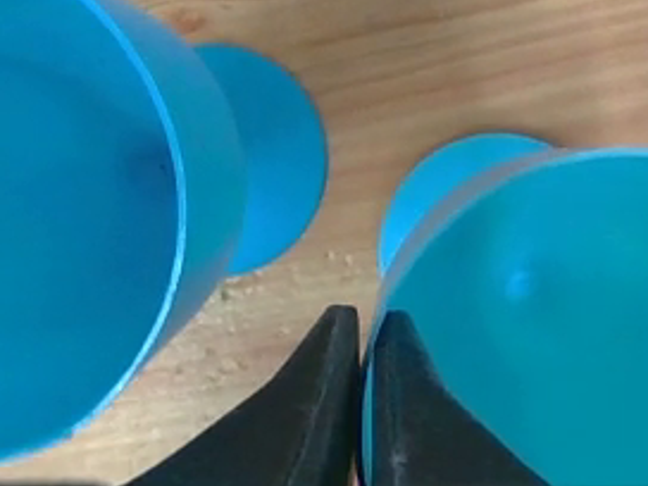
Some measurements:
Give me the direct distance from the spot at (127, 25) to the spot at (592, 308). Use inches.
Approx. 4.1 in.

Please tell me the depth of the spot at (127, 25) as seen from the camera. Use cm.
Approx. 14.0 cm.

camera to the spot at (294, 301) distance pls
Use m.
Approx. 0.305 m.

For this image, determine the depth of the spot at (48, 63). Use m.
Approx. 0.212 m.

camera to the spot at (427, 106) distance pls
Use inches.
Approx. 11.5 in.

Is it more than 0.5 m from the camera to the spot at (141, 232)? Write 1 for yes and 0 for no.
0

